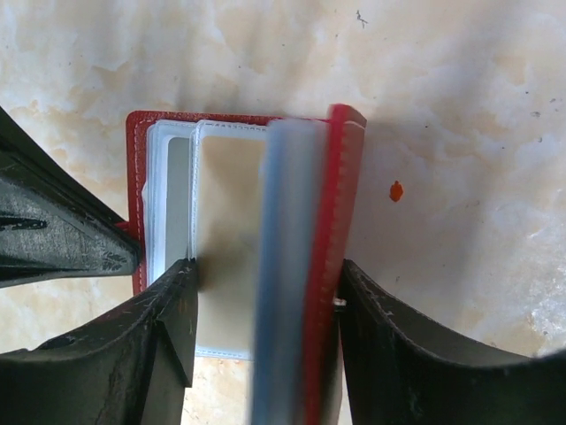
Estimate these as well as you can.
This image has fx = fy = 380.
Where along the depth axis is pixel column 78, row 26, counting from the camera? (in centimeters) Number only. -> 20.4
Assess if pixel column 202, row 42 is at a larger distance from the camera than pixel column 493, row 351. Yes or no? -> yes
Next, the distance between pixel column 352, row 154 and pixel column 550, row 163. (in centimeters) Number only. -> 6.2
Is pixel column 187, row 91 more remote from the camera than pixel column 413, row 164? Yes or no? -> yes
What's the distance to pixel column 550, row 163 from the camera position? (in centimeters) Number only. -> 12.0
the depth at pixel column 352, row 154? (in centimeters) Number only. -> 12.7
